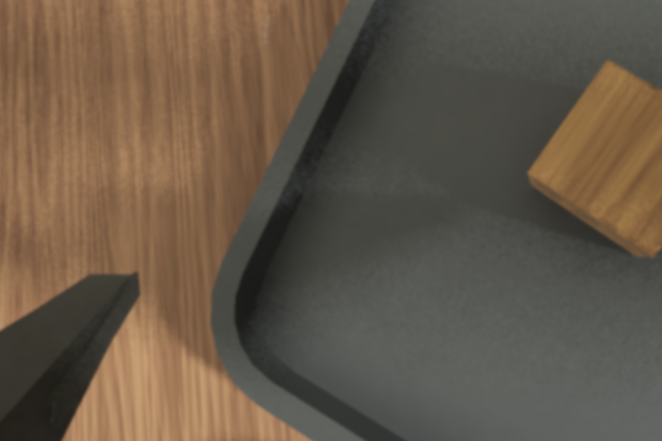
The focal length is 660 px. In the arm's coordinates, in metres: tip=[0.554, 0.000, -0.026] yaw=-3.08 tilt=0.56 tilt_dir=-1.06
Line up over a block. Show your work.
Block: pixel (630, 160)
Where the gripper would land: (463, 277)
Offset right in the image ≈ 0.037 m
Offset up in the image ≈ 0.024 m
Image right, in the arm's axes = (cos(yaw), sin(yaw)) = (cos(-3.08), sin(-3.08)) = (-0.998, -0.062)
Image up, in the arm's axes = (-sin(yaw), cos(yaw)) = (0.062, -0.998)
Move = offset right × image right + offset up × image up = 0.037 × (-0.998, -0.062) + 0.024 × (0.062, -0.998) = (-0.035, -0.026) m
Goal = tip + move = (0.554, 0.000) + (-0.035, -0.026) = (0.519, -0.026) m
Length of the move = √((-0.035)² + (-0.026)²) = 0.044 m
Lined up before moving (within 0.02 m)? 0.044 ≥ 0.02, so no
